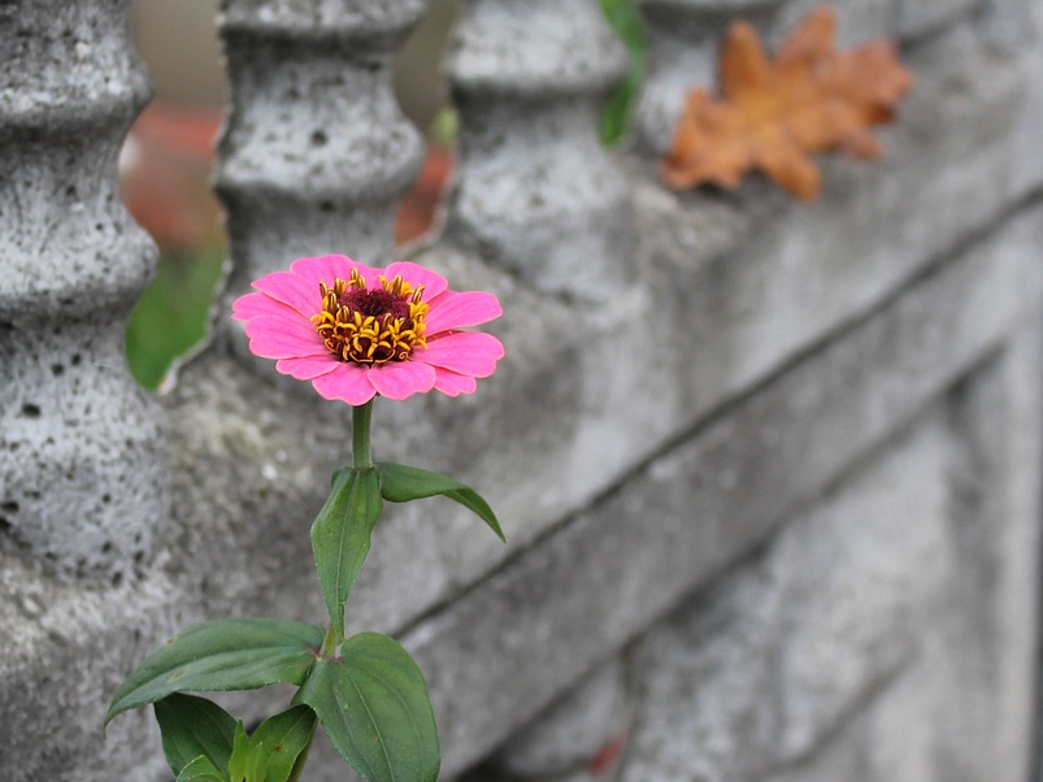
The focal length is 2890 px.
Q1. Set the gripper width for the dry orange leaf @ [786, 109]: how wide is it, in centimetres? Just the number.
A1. 6.9

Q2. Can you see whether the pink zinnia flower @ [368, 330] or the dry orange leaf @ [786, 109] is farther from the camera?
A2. dry orange leaf

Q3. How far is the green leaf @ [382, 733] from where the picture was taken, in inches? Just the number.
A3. 25.6

